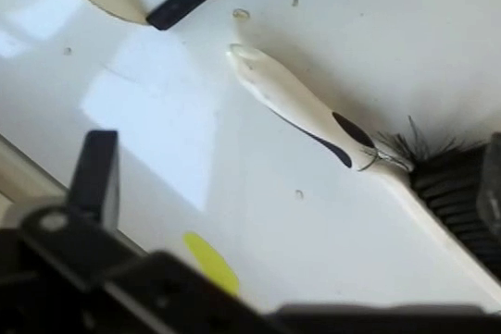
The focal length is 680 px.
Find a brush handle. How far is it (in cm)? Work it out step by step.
Position in the image: (269, 81)
Endpoints: (229, 49), (371, 164)
Size in pixels = √((371 - 229)² + (164 - 49)²) = 183 px
True size ≈ 12.7 cm
Distance = focal length · true size / size in pixels = 680 · 12.7 / 183 = 47.2 cm
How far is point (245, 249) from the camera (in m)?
0.551
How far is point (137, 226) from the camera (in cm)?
55.9
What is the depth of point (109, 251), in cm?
10.5
